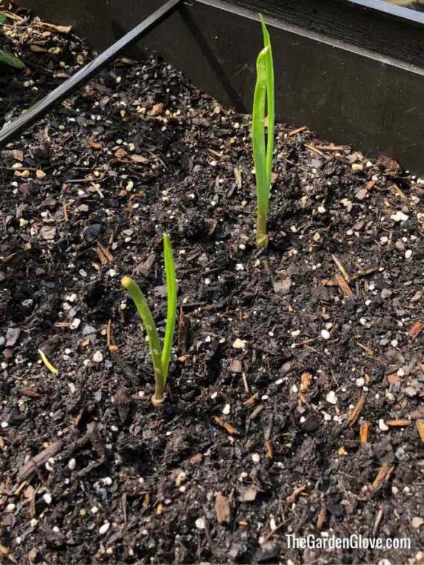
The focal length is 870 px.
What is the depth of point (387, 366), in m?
0.561
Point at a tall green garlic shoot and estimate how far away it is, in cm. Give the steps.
Position in the image: (258, 134)
Endpoints: (260, 245), (262, 18)
Apparent span = sqrt((262 - 260)**2 + (245 - 18)**2) = 227 px
Real span ~ 14.0 cm
Depth = focal length * real span / apparent span = 870 * 14.0 / 227 = 53.7 cm
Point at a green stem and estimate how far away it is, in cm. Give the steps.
Position in the image: (170, 305)
Endpoints: (164, 381), (169, 236)
Apparent span = sqrt((169 - 164)**2 + (381 - 236)**2) = 145 px
Real span ~ 7.9 cm
Depth = focal length * real span / apparent span = 870 * 7.9 / 145 = 47.4 cm
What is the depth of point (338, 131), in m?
0.675
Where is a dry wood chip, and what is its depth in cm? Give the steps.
Position in the image: (39, 461)
Endpoints: (17, 479), (62, 441)
Apparent span = sqrt((62 - 17)**2 + (479 - 441)**2) = 59 px
Real span ~ 3.5 cm
Depth = focal length * real span / apparent span = 870 * 3.5 / 59 = 51.6 cm
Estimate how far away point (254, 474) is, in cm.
51.9
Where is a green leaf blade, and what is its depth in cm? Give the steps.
Position in the image: (260, 132)
Endpoints: (260, 52), (260, 212)
Apparent span = 212 - 52 = 160 px
Real span ~ 9.6 cm
Depth = focal length * real span / apparent span = 870 * 9.6 / 160 = 52.2 cm
